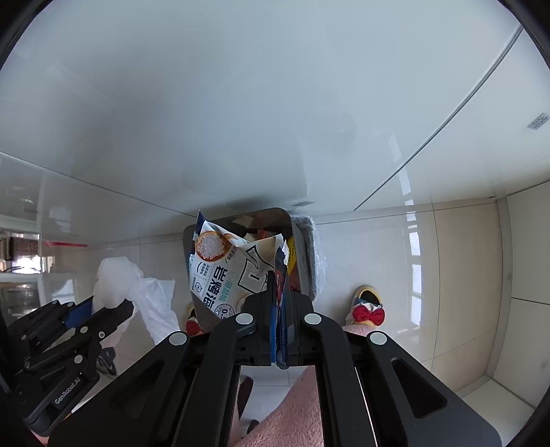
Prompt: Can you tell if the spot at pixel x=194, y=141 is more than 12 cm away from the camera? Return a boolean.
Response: True

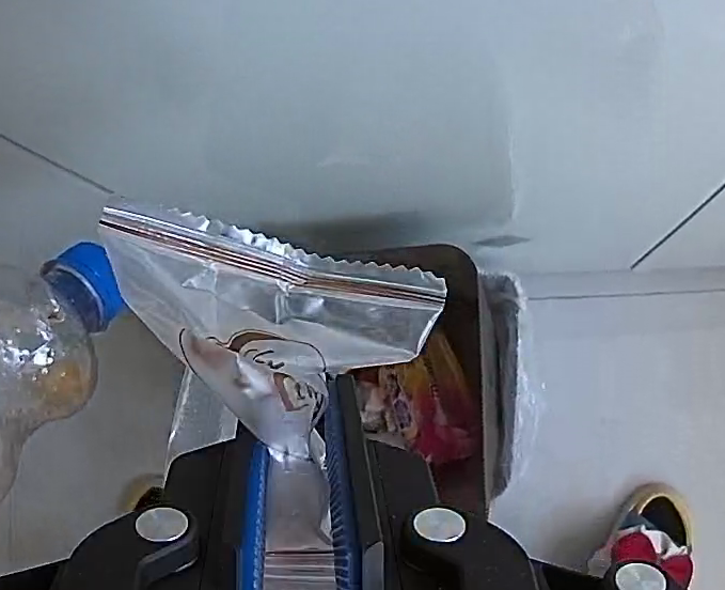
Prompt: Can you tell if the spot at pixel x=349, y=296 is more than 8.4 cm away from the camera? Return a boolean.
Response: True

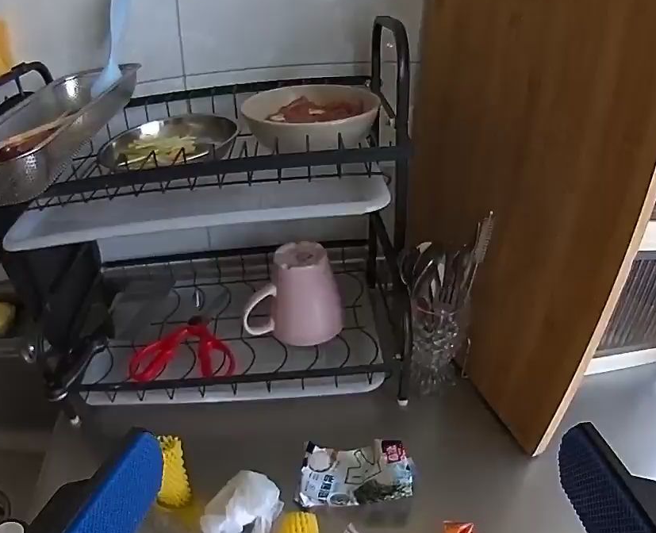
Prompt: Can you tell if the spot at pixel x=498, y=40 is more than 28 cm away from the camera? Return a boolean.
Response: True

